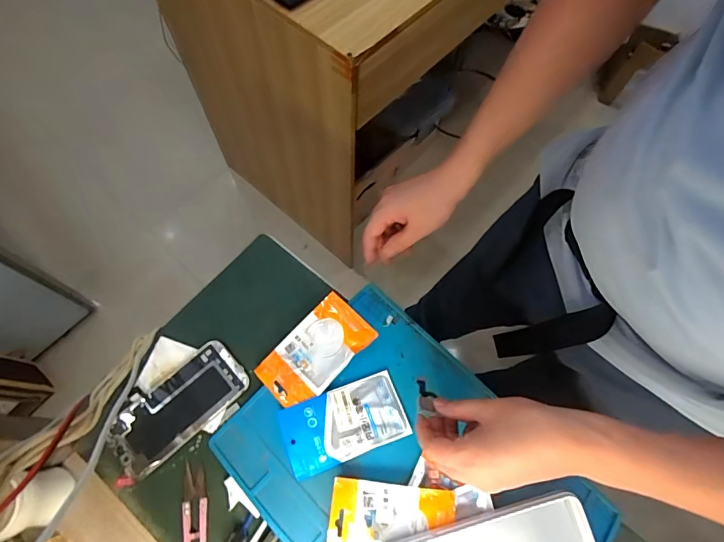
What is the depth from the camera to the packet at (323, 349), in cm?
46.2
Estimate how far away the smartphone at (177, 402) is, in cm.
44.9
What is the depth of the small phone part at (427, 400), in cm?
42.6
